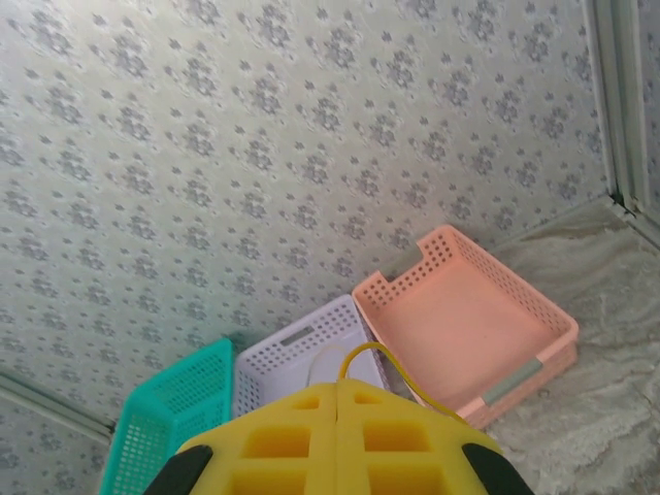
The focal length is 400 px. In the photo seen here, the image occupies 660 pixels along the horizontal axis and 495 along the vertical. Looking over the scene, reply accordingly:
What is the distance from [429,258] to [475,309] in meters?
0.12

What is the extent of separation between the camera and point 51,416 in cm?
87.6

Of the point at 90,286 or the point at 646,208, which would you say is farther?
the point at 90,286

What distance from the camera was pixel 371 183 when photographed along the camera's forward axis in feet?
2.10

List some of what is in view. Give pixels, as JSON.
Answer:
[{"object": "yellow cable", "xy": [413, 380]}]

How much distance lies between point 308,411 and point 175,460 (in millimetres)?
24

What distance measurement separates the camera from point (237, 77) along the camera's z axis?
52.6 centimetres

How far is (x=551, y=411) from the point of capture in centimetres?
49.7

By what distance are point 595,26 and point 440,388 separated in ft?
1.75

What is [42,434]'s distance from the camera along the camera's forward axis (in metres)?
0.85

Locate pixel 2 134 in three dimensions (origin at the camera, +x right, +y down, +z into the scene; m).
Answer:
(-0.446, -0.154, 0.541)

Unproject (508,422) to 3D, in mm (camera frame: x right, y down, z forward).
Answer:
(228, 224, 513)

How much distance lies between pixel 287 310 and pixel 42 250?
429mm

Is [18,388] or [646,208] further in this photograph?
[18,388]

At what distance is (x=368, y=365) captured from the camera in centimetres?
67.9

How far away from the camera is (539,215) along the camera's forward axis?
71.2 cm

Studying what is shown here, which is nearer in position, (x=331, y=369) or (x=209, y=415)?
(x=331, y=369)

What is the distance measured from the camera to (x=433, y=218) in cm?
69.3
